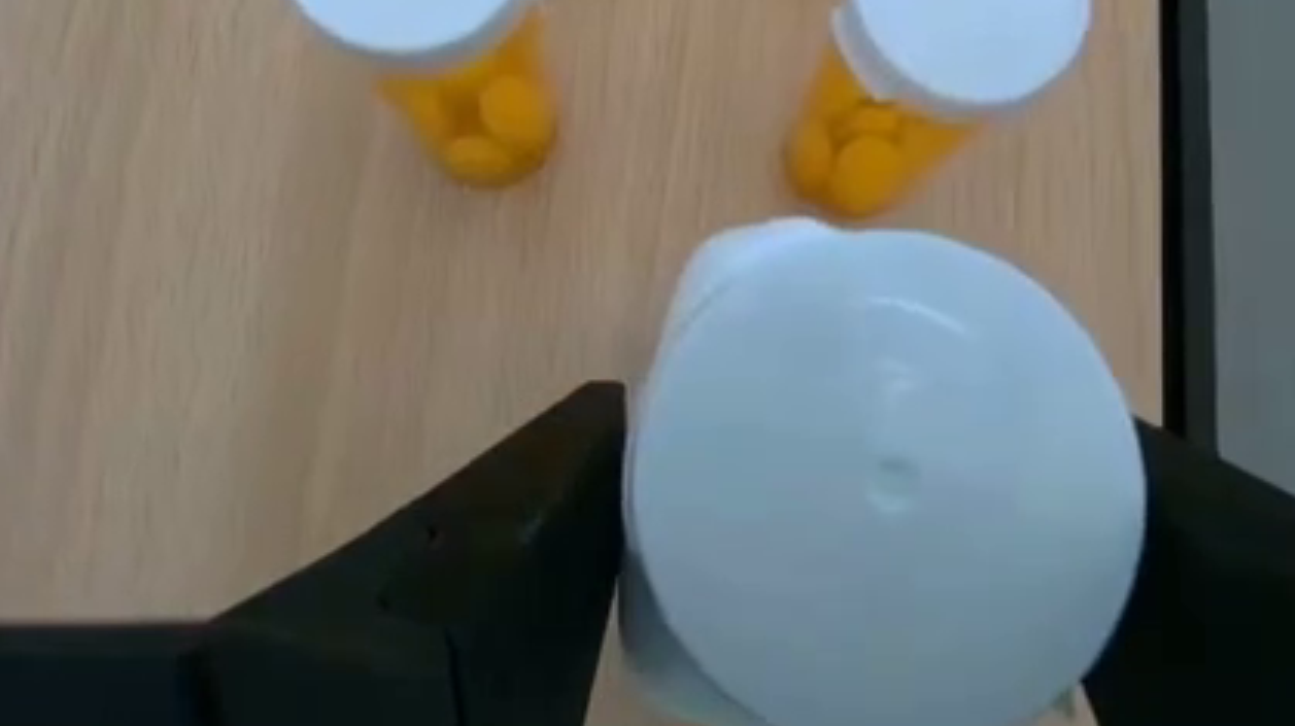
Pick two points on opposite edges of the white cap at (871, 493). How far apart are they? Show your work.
Real size ≈ 4.0 cm
Edges: (629, 468), (1146, 522)
Apparent size = √((1146 − 629)² + (522 − 468)²) = 520 px
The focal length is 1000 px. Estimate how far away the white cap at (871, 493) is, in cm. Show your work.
Depth = focal length × real size / apparent size = 1000 × 4.0 / 520 = 7.7 cm
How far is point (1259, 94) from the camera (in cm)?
116.4
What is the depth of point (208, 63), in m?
0.16
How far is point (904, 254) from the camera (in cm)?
8.0
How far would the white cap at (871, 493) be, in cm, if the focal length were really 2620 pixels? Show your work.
Depth = focal length × real size / apparent size = 2620 × 4.0 / 520 = 20.2 cm
